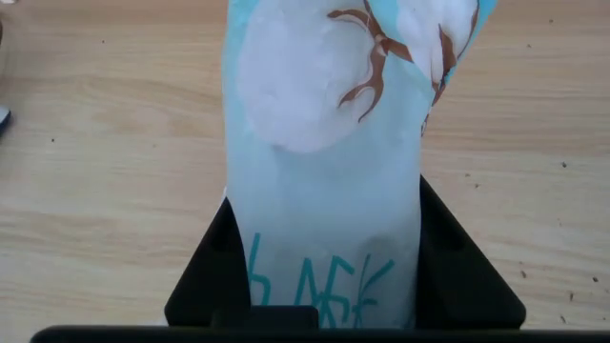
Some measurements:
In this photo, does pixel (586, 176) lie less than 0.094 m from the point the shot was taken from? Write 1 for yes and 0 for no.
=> 0
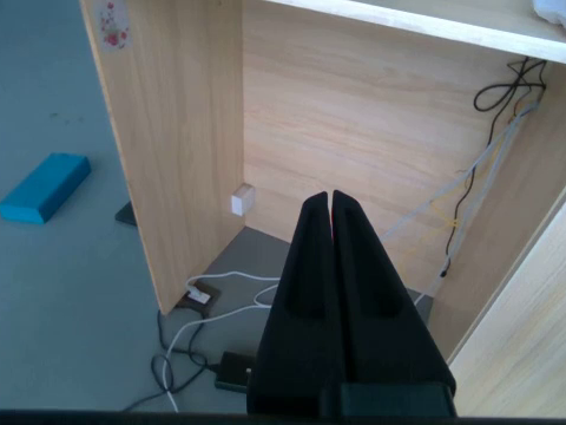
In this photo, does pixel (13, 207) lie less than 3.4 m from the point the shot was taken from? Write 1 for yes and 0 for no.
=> 1
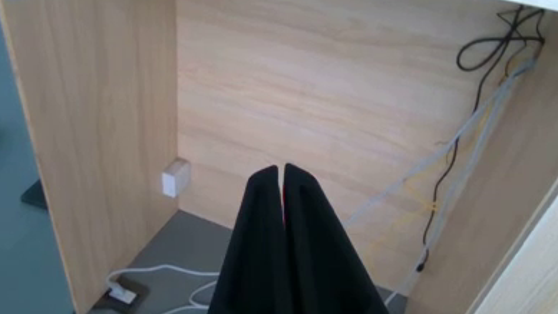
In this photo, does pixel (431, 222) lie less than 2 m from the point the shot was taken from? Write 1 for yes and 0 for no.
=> 1
